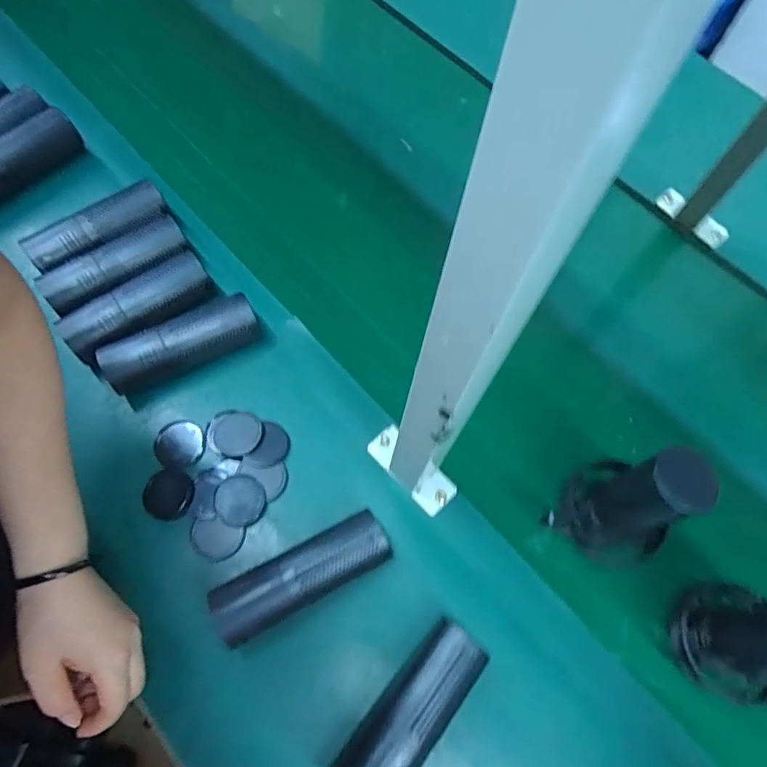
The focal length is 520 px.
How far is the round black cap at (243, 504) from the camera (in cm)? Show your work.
Opposite edges: (239, 474), (239, 528)
Real span ≈ 5.4 cm
Span in the image = 528 - 474 = 54 px
Depth = focal length * real span / span in the image = 520 * 5.4 / 54 = 52.0 cm
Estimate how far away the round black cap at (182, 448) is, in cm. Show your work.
Opposite edges: (153, 445), (205, 445)
Real span ≈ 5.5 cm
Span in the image = 205 - 153 = 52 px
Depth = focal length * real span / span in the image = 520 * 5.5 / 52 = 55.0 cm
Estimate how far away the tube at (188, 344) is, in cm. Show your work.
Opposite edges: (103, 379), (255, 313)
Real span ≈ 18.4 cm
Span in the image = sqrt((255 - 103)^2 + (379 - 313)^2) = 166 px
Depth = focal length * real span / span in the image = 520 * 18.4 / 166 = 57.6 cm
